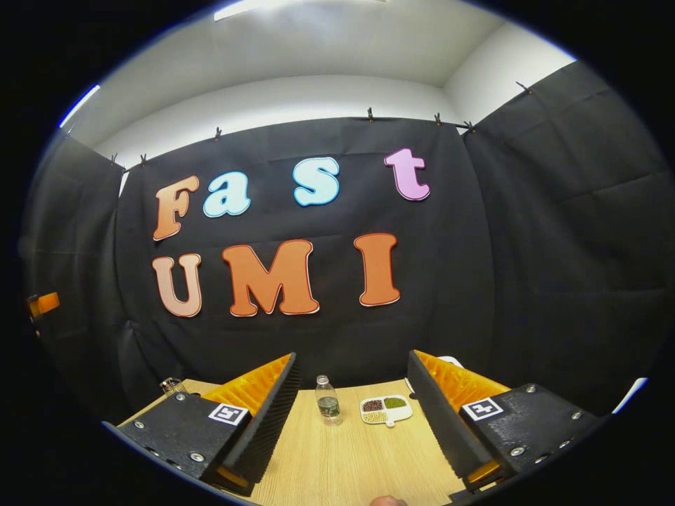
delta depth pixel (371, 169) vs the small bottle at (328, 400)? 16.1 inches
Depth to pixel (252, 187), please. 32.2 inches
Depth to pixel (443, 270), please. 32.0 inches
What's the range from the camera to pixel (423, 222)? 33.1 inches
